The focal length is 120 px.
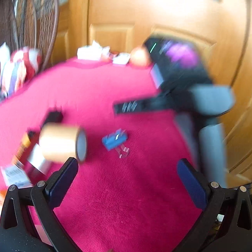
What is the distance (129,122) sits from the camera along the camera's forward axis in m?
0.222

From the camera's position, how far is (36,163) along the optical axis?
124 millimetres

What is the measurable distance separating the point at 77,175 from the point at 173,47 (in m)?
0.212

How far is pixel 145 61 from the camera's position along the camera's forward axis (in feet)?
1.175

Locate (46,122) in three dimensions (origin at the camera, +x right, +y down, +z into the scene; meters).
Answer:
(-0.146, -0.007, 0.183)

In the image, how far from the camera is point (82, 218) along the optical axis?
4.23 inches

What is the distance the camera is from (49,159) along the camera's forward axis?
5.21 inches

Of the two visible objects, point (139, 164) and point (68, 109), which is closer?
point (139, 164)

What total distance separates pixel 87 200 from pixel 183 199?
129 mm

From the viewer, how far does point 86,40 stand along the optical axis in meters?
0.475

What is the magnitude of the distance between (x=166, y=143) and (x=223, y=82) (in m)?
0.418

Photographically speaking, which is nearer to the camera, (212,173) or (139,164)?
(212,173)

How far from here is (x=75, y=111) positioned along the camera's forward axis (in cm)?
23.4

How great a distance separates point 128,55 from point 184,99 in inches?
18.38

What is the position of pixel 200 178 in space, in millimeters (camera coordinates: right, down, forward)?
(57, 40, 71)

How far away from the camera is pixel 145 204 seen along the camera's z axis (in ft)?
0.415

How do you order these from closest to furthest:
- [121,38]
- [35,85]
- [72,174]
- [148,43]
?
[72,174] → [148,43] → [35,85] → [121,38]
